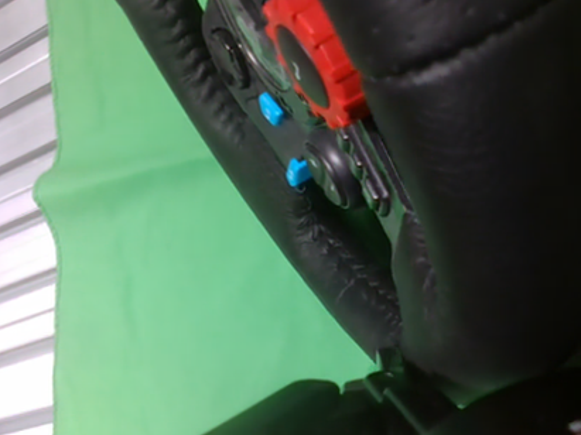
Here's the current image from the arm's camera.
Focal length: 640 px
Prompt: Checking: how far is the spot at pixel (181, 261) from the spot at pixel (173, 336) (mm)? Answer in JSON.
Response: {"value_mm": 46}

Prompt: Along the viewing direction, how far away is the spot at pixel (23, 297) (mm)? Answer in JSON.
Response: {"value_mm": 472}

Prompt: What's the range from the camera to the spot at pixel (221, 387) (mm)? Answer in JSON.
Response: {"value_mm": 378}

